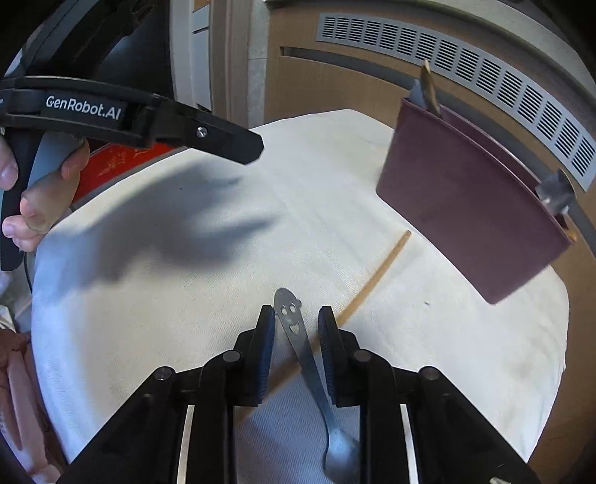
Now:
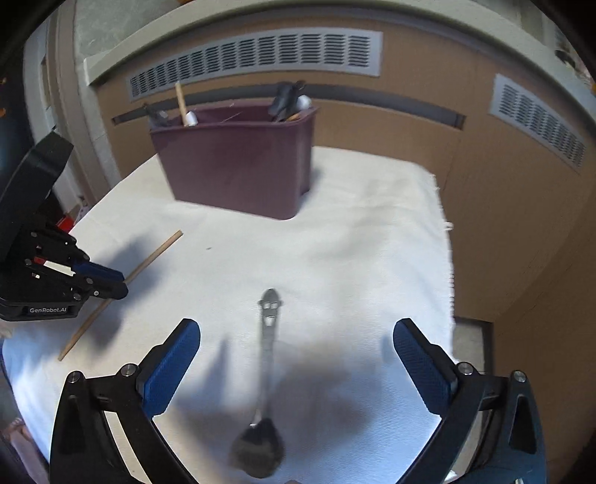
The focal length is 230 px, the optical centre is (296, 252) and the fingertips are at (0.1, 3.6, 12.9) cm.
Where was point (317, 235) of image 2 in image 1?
[513, 343]
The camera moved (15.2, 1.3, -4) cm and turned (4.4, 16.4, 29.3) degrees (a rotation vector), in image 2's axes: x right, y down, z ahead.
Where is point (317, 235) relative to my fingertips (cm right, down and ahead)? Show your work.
Same point in image 1: (513, 343)
Lens distortion: too large to triangulate
Estimated depth ≈ 22.1 cm
Right of the camera = (x − centre x) × depth ÷ focal length = (317 − 296) × 22.1 ÷ 230 = 2.0 cm
Down from the camera = (y − centre y) × depth ÷ focal length = (235 − 252) × 22.1 ÷ 230 = -1.6 cm
Offset = (right, down, depth) − fingertips = (2.0, -1.6, 22.1) − (0.1, 3.6, 12.9) = (1.9, -5.2, 9.2) cm
Is that point where the fingertips would close? no
